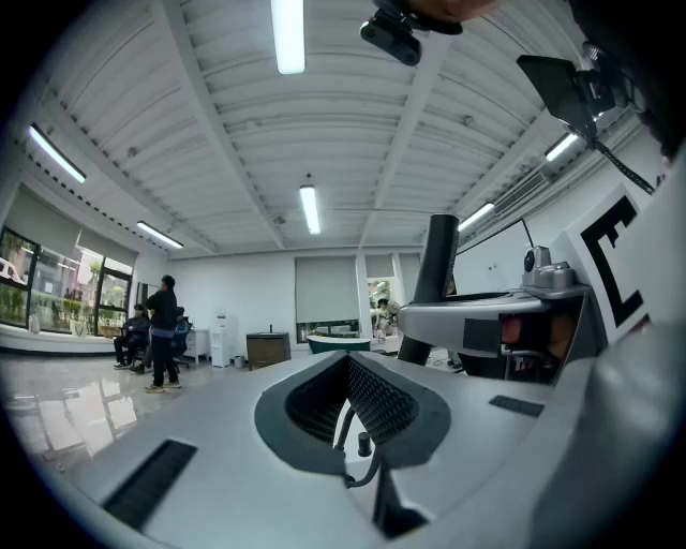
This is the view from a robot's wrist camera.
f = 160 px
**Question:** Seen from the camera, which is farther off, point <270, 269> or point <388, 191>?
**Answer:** point <270, 269>

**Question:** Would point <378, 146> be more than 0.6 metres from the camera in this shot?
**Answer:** yep

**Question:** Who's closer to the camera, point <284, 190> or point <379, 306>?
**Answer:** point <284, 190>

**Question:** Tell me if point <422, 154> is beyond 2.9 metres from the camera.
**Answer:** nope

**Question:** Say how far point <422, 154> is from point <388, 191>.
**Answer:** 0.78 metres

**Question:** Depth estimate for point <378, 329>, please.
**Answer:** 3.64 metres

